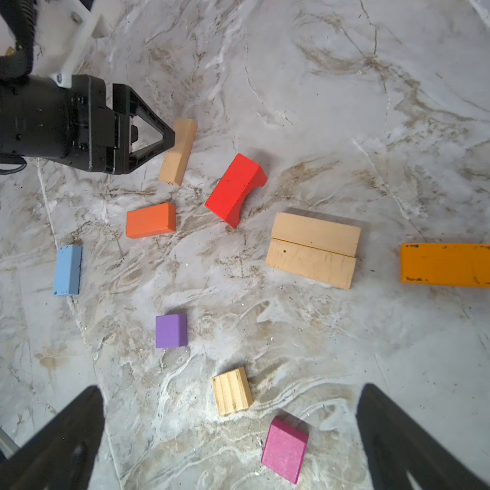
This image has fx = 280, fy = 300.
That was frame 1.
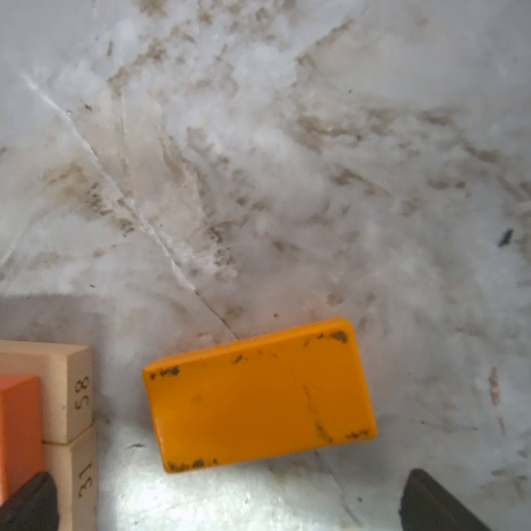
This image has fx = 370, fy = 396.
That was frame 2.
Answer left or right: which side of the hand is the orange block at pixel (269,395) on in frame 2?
Right
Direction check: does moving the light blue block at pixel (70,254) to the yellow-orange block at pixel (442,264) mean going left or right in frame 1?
Right
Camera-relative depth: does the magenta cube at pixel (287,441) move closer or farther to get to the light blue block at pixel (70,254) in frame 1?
Farther
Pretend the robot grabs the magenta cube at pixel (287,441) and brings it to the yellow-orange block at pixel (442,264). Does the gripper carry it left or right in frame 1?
Right
